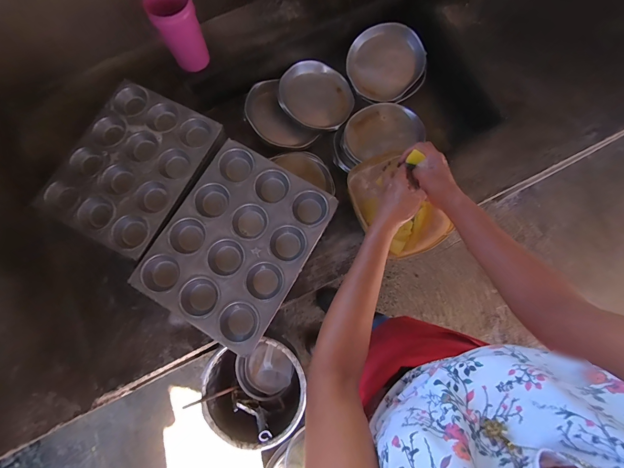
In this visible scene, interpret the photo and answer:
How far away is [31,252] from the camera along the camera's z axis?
541 millimetres

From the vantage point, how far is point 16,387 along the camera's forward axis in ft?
1.37

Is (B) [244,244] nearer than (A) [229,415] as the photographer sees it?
Yes

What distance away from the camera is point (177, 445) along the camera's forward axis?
4.014 feet

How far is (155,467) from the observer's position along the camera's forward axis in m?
1.23

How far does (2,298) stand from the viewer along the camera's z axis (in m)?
0.46

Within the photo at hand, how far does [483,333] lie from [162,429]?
57.57 inches

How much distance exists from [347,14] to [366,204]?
54.0 cm

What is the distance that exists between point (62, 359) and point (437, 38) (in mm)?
1074

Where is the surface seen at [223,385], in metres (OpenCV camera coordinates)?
(-0.313, 0.535, 1.029)

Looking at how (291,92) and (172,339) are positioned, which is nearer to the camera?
(172,339)

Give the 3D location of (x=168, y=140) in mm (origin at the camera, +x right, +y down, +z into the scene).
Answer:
(-296, -193, 598)

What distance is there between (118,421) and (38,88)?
130.5 centimetres

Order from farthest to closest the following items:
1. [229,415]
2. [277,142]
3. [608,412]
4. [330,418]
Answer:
[229,415]
[277,142]
[330,418]
[608,412]

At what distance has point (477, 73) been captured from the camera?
2.308ft

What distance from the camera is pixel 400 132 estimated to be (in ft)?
2.33

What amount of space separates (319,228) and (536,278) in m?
0.34

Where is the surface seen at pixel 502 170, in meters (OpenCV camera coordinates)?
(0.426, -0.143, 0.648)

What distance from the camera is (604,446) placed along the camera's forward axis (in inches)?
6.45

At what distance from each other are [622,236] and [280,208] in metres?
1.75

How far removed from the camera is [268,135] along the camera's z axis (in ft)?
2.45

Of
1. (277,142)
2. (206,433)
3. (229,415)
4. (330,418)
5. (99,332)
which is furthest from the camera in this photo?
(206,433)

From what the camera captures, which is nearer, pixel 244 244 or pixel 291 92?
pixel 244 244
